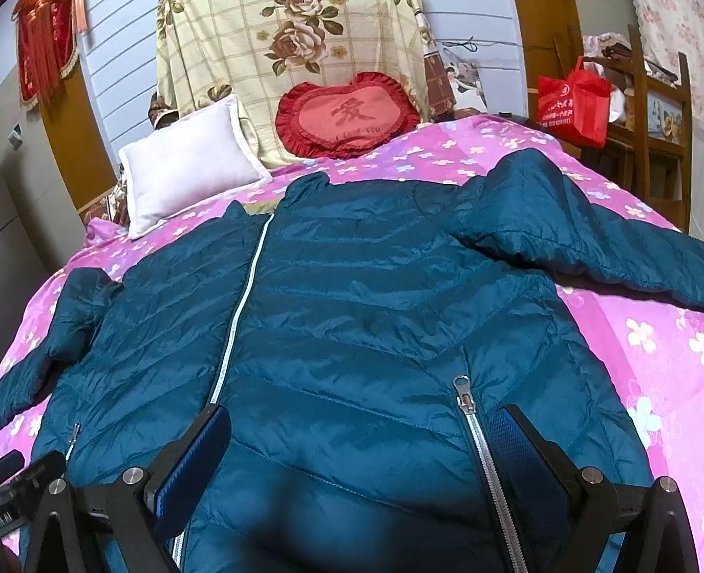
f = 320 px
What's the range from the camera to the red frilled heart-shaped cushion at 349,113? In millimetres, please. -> 914 millimetres
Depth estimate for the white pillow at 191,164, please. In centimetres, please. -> 75.7 centimetres
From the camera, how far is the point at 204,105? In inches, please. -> 33.2 inches
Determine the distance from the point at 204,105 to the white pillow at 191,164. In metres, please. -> 0.280 metres
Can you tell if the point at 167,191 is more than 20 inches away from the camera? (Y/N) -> Y
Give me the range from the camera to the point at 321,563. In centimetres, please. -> 10.5 centimetres
